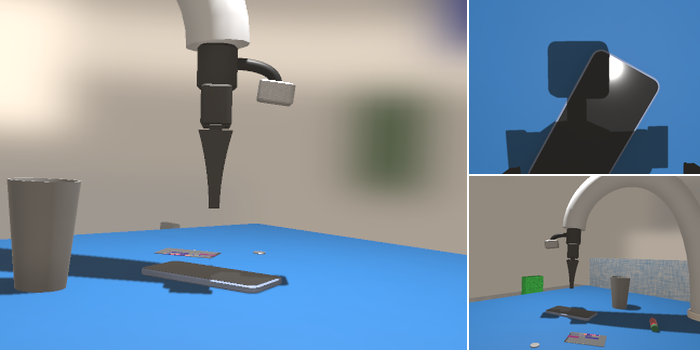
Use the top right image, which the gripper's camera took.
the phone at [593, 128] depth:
7.9 inches
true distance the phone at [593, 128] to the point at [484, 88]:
4.7 inches
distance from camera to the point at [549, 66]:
8.1 inches
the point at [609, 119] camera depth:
7.8 inches
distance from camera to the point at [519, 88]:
8.3 inches
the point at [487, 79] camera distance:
8.4 inches
